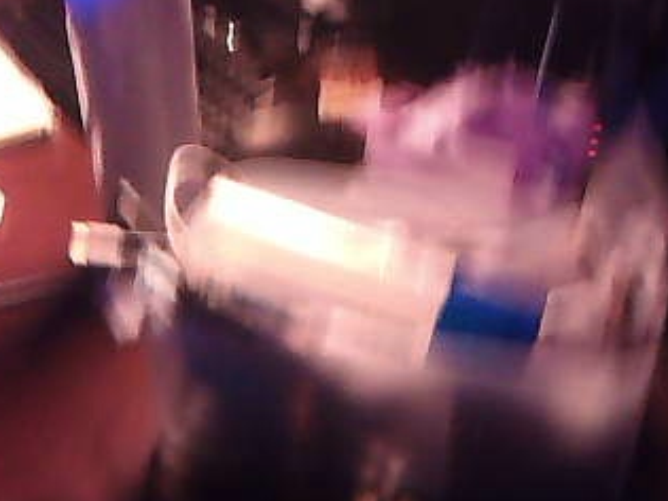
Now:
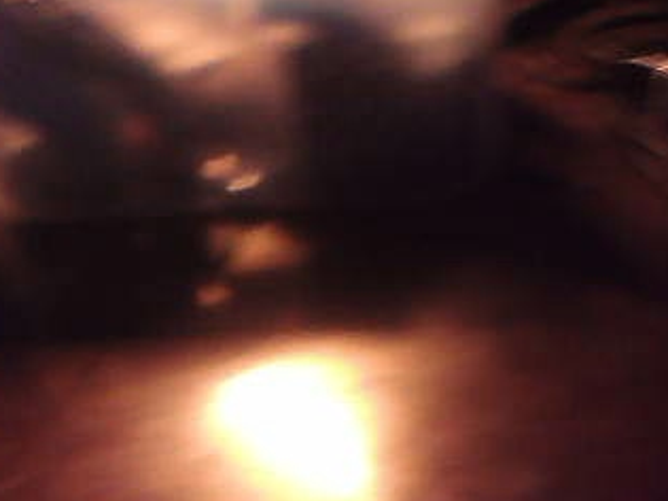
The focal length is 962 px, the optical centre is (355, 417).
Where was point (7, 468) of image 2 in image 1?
out of view
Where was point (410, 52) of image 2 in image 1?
[557, 416]
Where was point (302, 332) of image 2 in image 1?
out of view
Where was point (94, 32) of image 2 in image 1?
[290, 355]
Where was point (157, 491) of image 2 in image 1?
out of view
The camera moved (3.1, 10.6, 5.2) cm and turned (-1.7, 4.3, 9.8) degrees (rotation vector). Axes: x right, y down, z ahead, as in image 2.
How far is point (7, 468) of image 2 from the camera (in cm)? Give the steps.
In image 1: out of view, so can't triangulate
Depth by eye ≈ 28.0 cm
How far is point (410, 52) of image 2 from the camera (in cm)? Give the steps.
In image 1: (557, 416)
Lens distortion: small
With the camera's turn undone = (557, 416) rotated by (1.7, -4.3, -9.8) degrees = (478, 360)
Shift in y = 360 - 52 = 308 px
Pixels from centre = 360 - 417 = -57 px
Depth = (focal length · move down - pixels from centre · move ahead) / shift = (962 · 10.6 - (-57) · 5.2) / 308 = (10197.2 - (-296.4)) / 308 = 10493.6 / 308 = 34.1 cm
